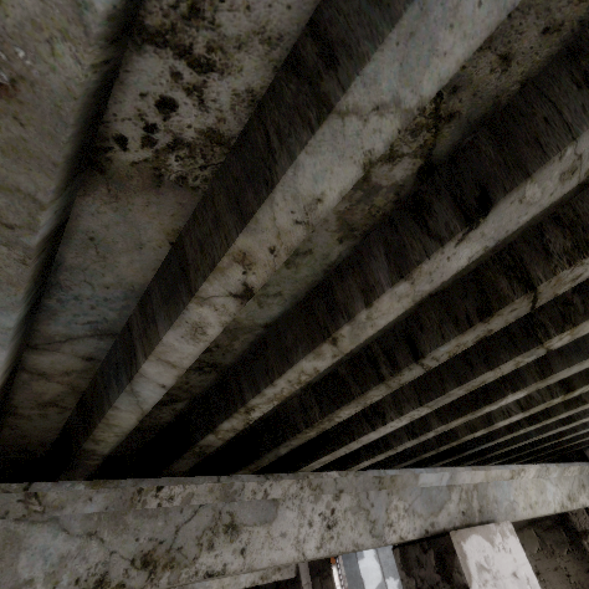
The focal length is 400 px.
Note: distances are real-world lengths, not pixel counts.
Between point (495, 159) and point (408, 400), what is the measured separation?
1.60 meters

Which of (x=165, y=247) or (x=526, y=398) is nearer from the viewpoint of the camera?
(x=165, y=247)

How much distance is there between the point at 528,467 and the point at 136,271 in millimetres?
4017

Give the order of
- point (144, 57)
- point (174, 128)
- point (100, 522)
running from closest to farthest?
point (144, 57) < point (174, 128) < point (100, 522)

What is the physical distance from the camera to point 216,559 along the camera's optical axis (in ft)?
6.13

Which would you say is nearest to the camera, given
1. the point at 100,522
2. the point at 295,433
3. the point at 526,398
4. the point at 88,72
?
the point at 88,72

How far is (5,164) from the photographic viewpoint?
26.0 inches

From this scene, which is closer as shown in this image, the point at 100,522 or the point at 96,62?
the point at 96,62

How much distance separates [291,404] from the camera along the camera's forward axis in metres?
2.22

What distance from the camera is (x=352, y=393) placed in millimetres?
1931

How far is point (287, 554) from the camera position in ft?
6.88

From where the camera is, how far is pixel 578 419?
3401 millimetres

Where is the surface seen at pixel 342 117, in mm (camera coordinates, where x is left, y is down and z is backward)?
(-85, -319, -720)

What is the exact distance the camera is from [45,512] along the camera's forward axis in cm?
151

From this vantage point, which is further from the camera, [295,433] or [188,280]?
[295,433]

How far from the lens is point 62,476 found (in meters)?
2.02

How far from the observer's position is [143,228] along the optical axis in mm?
1040

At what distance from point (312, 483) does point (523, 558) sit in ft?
6.56

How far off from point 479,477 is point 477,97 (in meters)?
3.21

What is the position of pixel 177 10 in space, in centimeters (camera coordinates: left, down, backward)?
(20, -49, -68)

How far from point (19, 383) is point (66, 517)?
0.57 m

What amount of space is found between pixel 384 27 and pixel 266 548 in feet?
7.35

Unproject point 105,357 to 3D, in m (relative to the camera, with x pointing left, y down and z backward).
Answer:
(0.73, 0.24, -1.50)
